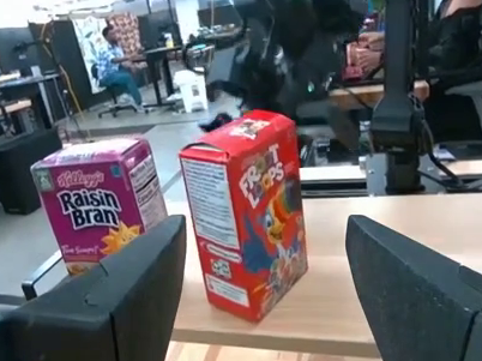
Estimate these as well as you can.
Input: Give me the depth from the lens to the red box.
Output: Roughly 23.4 cm from the viewpoint.
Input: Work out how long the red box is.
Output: around 13.0 cm
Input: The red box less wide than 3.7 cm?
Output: No.
